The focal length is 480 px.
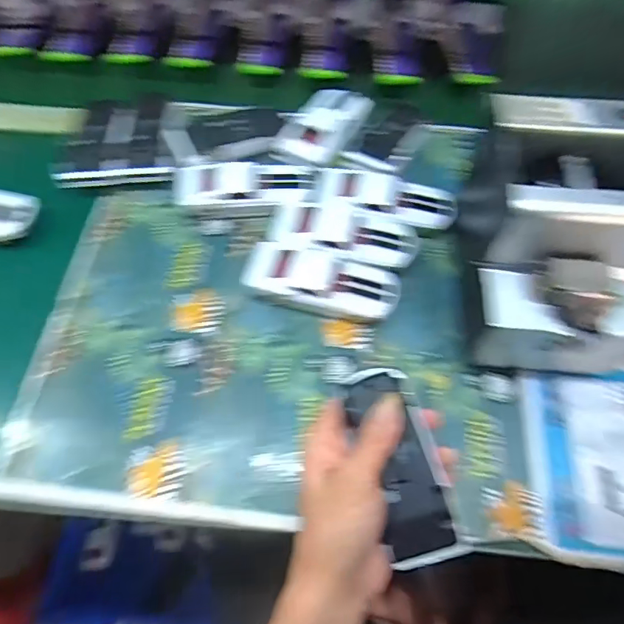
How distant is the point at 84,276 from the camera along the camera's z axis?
463 millimetres

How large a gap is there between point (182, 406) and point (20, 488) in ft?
0.443

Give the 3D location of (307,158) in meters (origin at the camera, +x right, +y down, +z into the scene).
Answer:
(-0.005, -0.163, 0.506)

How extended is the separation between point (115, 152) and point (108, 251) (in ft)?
0.343

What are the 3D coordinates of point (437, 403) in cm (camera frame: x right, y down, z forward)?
(10.6, 7.8, 40.3)

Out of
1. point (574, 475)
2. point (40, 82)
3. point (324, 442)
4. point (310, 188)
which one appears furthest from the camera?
point (40, 82)

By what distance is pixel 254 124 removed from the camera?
0.524 metres

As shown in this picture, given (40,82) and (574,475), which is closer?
(574,475)

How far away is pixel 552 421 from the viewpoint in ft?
1.326

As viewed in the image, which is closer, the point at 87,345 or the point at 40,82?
the point at 87,345

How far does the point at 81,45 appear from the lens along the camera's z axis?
1.947 feet

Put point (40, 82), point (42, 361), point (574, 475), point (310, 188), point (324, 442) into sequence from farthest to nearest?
point (40, 82) → point (310, 188) → point (42, 361) → point (574, 475) → point (324, 442)

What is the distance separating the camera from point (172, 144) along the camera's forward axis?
19.65 inches

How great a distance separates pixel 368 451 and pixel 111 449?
0.213m

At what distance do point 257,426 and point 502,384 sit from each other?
0.216 m

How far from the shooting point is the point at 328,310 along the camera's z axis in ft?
1.398

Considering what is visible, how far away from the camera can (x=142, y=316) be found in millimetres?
442

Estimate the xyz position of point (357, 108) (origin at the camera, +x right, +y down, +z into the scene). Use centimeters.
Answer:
(5.2, -23.4, 54.7)

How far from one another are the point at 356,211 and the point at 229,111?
0.200 meters

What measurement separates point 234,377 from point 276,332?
5.5 cm

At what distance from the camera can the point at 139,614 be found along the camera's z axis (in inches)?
36.55

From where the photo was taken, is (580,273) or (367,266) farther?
(367,266)

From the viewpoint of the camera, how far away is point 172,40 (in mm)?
603
